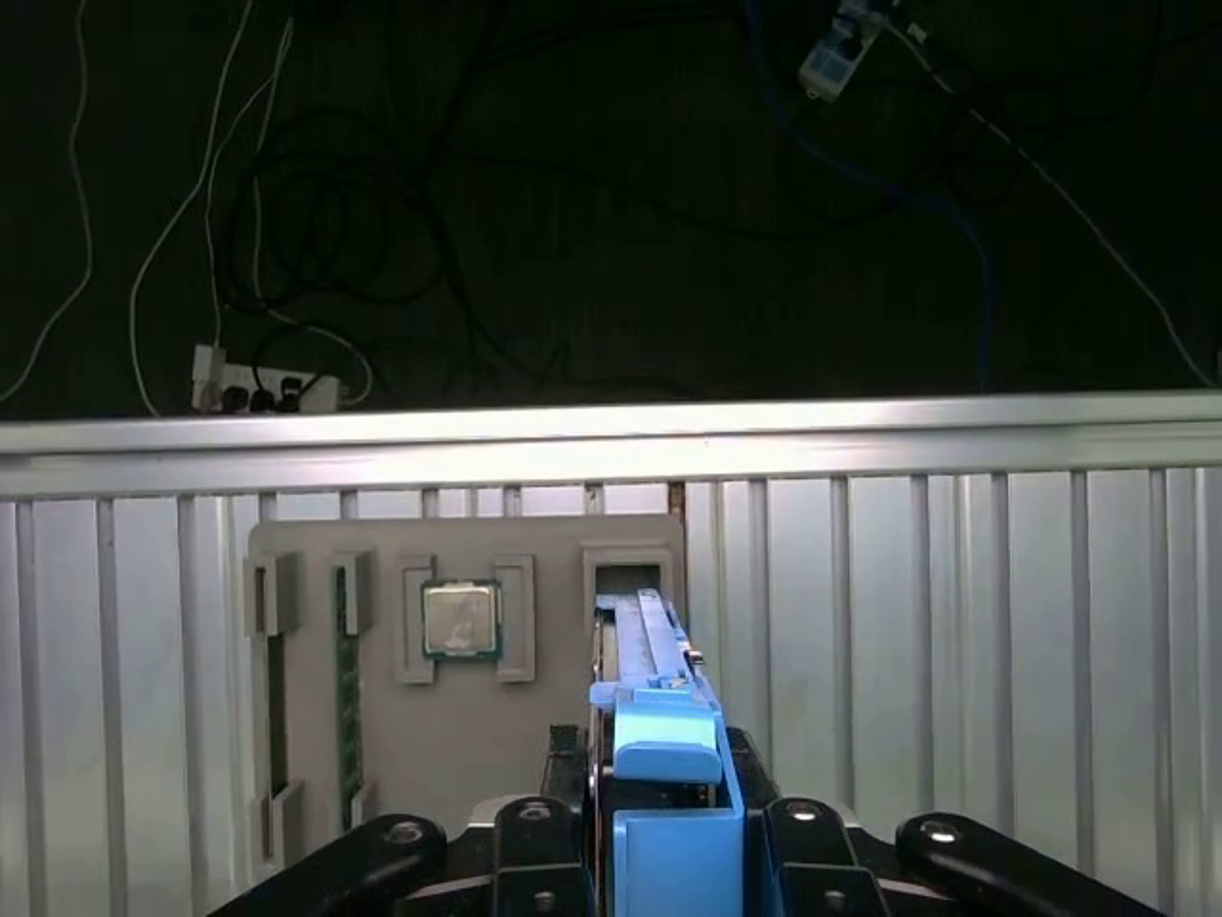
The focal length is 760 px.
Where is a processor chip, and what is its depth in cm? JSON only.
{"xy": [461, 610], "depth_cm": 34.6}
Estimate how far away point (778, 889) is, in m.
0.096
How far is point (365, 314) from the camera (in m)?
1.203
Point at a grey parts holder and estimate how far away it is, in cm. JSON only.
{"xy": [371, 726], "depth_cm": 35.8}
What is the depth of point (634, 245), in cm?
120.5
